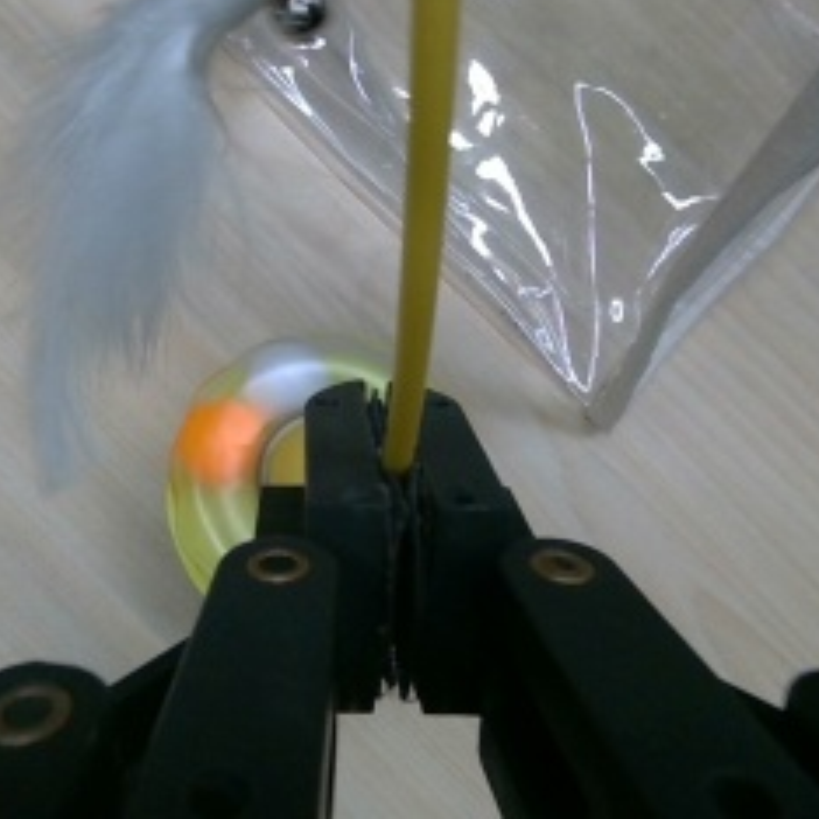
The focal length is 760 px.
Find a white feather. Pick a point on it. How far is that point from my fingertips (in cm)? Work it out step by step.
Where the fingertips would meet: at (370, 442), depth ≈ 11.2 cm
White feather: at (117, 152), depth ≈ 26.6 cm
Forward = object depth − fingertip depth = 26.6 − 11.2 = 15.4 cm
Right of the fingertips ≈ -7.6 cm
Down from the fingertips ≈ -9.3 cm
Total distance = √(forward² + right² + down²) = √(15.4² + (-7.6)² + (-9.3)²) = 19.5 cm
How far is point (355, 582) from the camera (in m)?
0.083
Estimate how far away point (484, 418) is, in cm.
27.2
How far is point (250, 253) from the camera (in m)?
0.268
